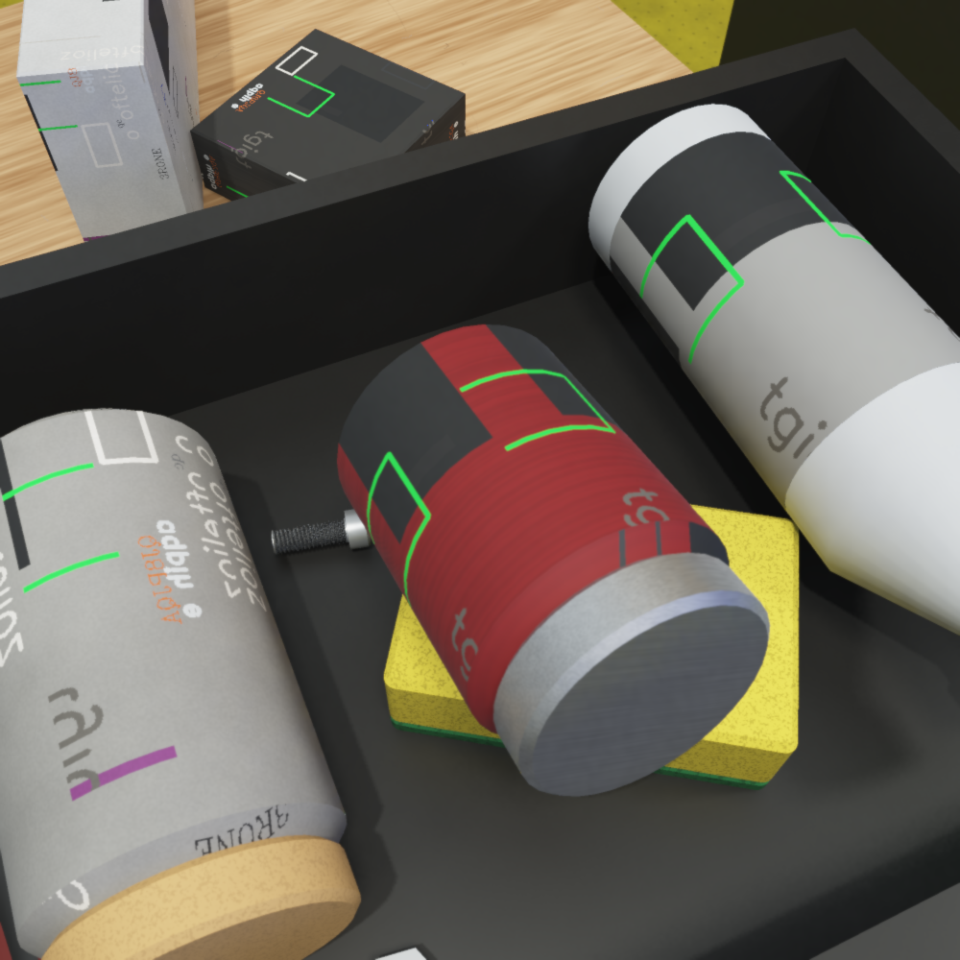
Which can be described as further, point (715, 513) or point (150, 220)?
point (150, 220)

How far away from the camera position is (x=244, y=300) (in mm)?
335

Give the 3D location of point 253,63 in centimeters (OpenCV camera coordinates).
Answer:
(-10.1, -18.6, 47.2)

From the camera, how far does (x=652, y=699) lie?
21.5 centimetres

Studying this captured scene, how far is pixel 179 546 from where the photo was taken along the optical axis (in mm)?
255

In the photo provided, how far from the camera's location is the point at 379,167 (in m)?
0.33

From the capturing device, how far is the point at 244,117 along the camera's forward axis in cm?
40.7

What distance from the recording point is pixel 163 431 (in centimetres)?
27.8

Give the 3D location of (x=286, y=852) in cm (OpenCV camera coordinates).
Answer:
(-4.0, 7.8, 22.1)

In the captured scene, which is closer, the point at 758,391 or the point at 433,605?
the point at 433,605

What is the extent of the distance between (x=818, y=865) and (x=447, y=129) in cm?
29.6

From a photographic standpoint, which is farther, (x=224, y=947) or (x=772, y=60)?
(x=772, y=60)

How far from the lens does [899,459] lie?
0.861 ft

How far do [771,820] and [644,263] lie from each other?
167 mm

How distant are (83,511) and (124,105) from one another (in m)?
0.15

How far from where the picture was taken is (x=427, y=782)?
0.30 metres

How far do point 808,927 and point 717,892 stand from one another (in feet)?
0.08
